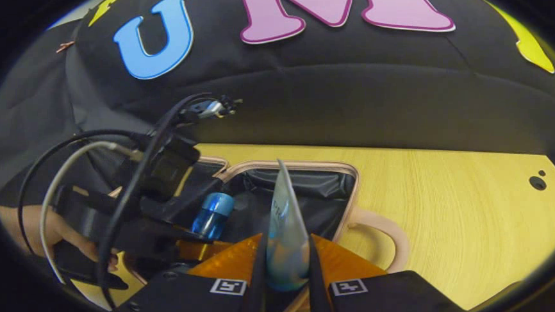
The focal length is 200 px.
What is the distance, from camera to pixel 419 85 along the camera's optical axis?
0.788ft

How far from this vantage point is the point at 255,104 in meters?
0.413

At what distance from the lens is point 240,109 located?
0.438m

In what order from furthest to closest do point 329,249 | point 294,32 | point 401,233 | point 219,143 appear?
point 219,143 → point 294,32 → point 401,233 → point 329,249

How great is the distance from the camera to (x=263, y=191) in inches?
13.50

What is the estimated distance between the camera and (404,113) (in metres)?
0.295

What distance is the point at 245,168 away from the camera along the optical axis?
0.356 metres

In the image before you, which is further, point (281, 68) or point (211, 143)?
point (211, 143)

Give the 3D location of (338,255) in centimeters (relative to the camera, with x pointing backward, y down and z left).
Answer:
(-9.8, 6.7, -3.6)

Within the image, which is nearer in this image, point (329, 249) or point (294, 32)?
point (329, 249)

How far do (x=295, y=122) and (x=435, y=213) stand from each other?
1.117ft

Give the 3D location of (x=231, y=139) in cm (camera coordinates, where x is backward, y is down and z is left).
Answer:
(-53.3, -5.4, 12.8)

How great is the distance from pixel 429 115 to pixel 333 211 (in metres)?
0.276

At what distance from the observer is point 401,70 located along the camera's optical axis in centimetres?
23.9

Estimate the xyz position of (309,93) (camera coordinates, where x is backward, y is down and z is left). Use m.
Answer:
(-0.350, -0.136, -0.060)

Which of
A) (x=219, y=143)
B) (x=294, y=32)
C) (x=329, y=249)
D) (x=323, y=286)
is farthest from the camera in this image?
(x=219, y=143)

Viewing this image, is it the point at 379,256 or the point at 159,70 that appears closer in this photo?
the point at 379,256

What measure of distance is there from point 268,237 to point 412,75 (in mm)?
343

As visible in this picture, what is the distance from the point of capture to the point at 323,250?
107 millimetres

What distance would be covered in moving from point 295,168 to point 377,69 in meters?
0.242

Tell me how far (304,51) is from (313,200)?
28.6cm

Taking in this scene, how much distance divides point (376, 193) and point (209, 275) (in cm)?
27.4

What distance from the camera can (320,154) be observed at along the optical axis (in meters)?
0.428
